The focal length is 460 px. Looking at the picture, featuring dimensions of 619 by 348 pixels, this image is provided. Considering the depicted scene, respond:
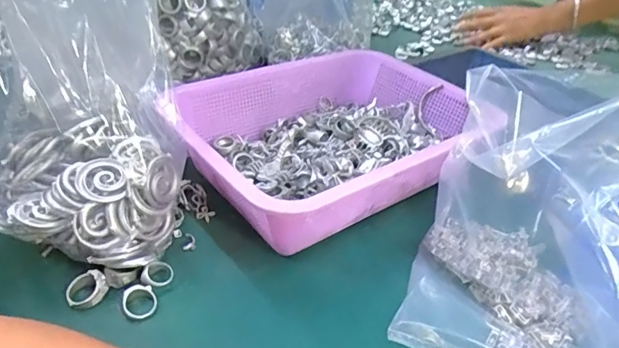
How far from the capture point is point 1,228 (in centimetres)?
34.5

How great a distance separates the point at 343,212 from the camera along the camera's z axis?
37.9 centimetres

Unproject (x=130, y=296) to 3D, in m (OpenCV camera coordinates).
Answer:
(-0.131, 0.089, 0.337)

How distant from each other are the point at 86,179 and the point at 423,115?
36.2 cm

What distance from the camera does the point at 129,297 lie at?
1.102 ft

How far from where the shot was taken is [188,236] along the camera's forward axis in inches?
15.69

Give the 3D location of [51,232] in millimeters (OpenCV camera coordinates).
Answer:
(-189, 43, 339)

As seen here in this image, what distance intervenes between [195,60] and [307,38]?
0.146 metres

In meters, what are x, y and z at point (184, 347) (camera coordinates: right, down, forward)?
(-0.090, 0.126, 0.335)

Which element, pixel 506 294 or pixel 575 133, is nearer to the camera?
pixel 575 133

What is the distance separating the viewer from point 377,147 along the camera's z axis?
0.473 meters

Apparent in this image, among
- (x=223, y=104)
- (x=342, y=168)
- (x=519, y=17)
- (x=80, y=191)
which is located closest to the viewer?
(x=80, y=191)

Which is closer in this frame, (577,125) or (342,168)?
(577,125)

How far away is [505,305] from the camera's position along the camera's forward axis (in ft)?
1.171

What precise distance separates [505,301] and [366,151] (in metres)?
0.189

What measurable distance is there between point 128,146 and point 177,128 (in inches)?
1.66

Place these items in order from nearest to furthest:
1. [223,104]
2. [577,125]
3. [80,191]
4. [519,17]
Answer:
[577,125] < [80,191] < [223,104] < [519,17]

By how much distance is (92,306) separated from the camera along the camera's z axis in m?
0.335

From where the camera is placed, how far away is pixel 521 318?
13.72 inches

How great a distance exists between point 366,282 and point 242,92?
9.33 inches

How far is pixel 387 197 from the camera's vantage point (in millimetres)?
430

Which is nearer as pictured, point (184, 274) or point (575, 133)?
point (575, 133)

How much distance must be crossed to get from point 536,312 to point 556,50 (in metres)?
0.655
